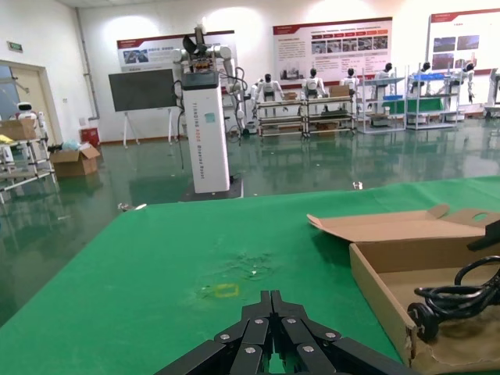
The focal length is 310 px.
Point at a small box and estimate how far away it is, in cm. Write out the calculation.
Location: (16, 129)
Endpoints: (17, 119), (18, 140)
Size in the image = √((18 - 17)² + (140 - 119)²) = 21 px
Actual size ≈ 28.9 cm
Depth = focal length × actual size / size in the image = 310 × 28.9 / 21 = 426.6 cm
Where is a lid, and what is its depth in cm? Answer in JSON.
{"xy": [431, 223], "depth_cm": 61.8}
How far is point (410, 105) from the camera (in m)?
5.599
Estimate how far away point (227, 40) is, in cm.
622.0
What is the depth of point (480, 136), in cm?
479.9
